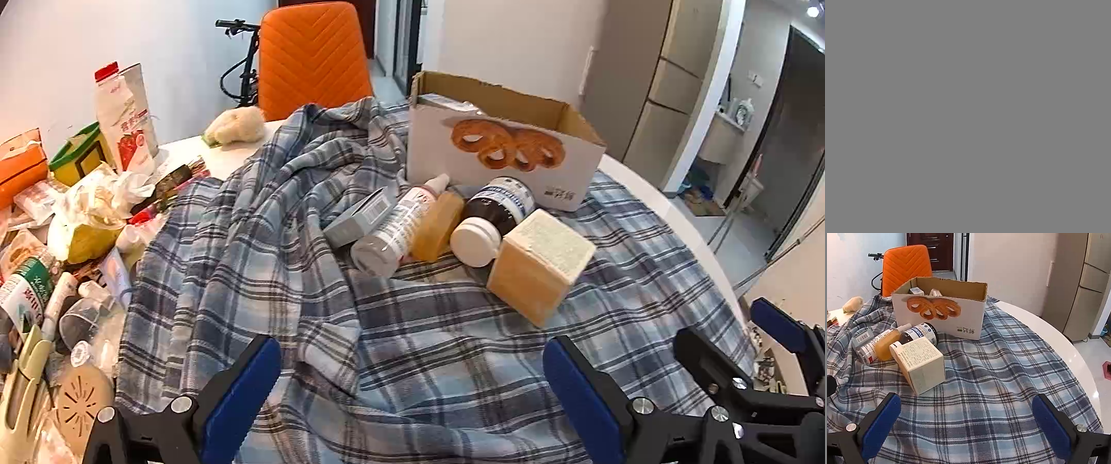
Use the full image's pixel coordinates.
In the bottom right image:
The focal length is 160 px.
Guess how far the plaid cloth @ (978, 382) is from the lens.
approx. 255 millimeters

Checking: how far is the beige carton @ (921, 363) from my camera right now?
approx. 201 millimeters

Given the white cardboard box @ (941, 311) and the amber bottle @ (887, 344), return the one farther from the camera.
the white cardboard box

How long would a straight line from the amber bottle @ (887, 344) to the orange chair @ (906, 267) be?
approx. 1015 millimeters

Depth to the orange chair @ (906, 267), please.
approx. 1005 millimeters

What is the distance between the camera and the small grey box @ (862, 337)?
approx. 251 millimeters

